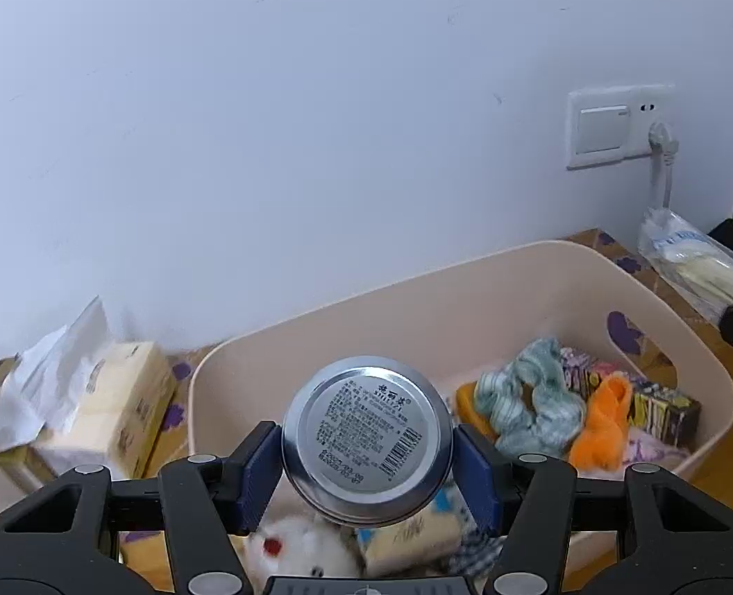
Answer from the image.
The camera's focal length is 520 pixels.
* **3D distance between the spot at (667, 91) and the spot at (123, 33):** 58.6 centimeters
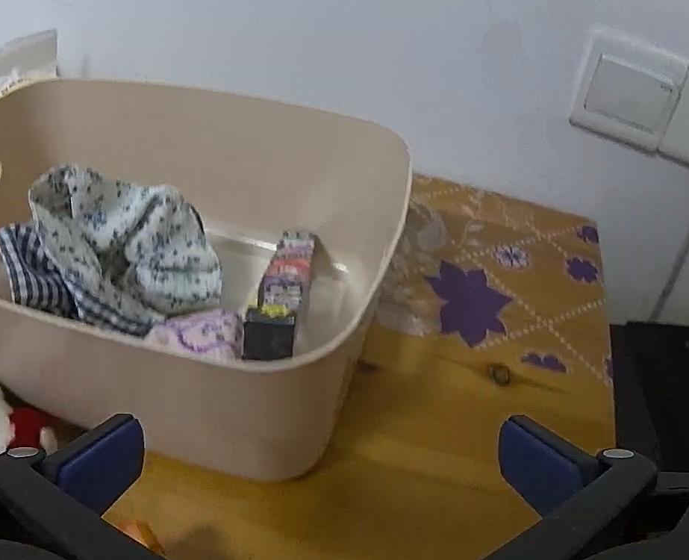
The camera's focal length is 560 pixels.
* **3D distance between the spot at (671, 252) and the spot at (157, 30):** 52.8 centimeters
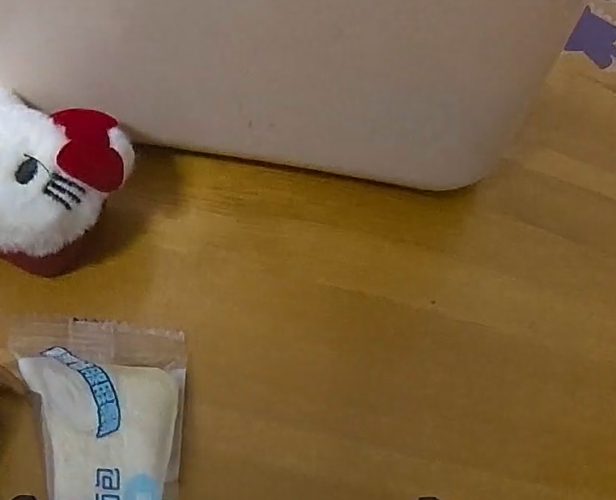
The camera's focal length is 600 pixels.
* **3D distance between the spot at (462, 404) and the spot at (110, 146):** 12.7 centimeters
